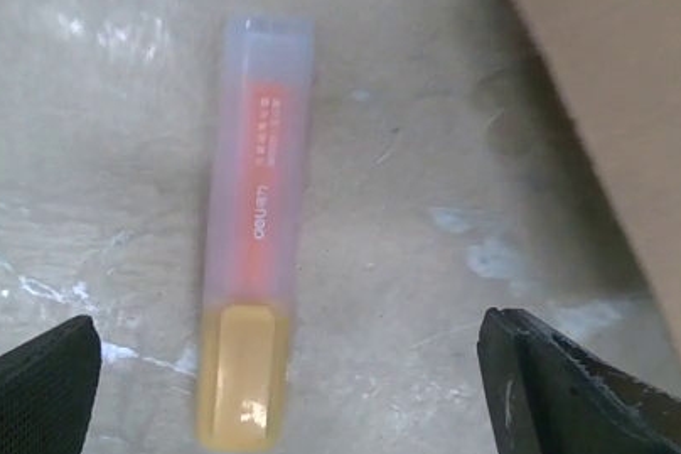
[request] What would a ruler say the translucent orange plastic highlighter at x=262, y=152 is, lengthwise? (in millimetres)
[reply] I'd put the translucent orange plastic highlighter at x=262, y=152 at 115 mm.
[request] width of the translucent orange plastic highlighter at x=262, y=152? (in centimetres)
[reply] About 2.4 cm across.
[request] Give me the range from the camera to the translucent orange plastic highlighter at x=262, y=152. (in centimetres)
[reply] I'd say 18.4 cm.
